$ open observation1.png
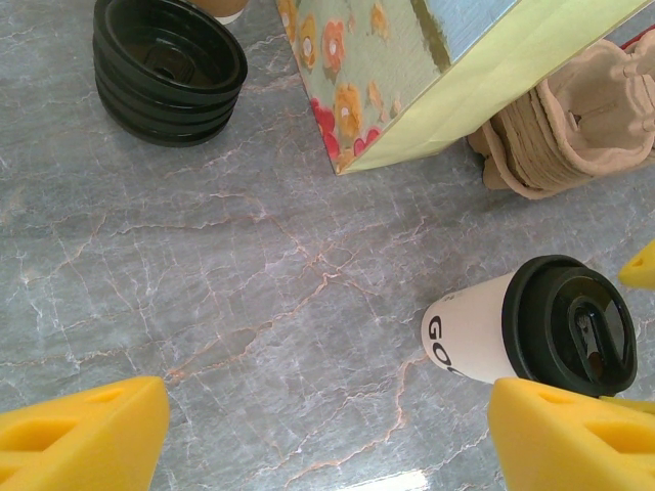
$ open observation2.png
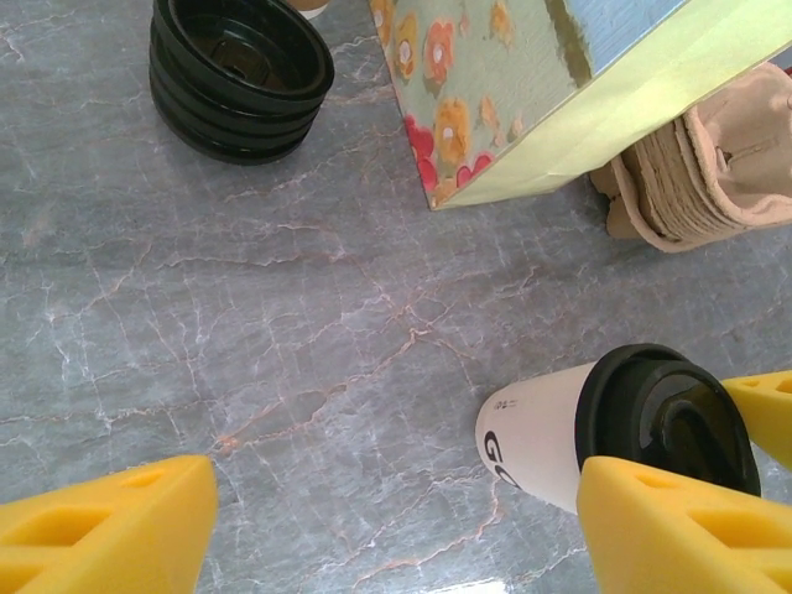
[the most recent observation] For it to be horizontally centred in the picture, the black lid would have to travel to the left.
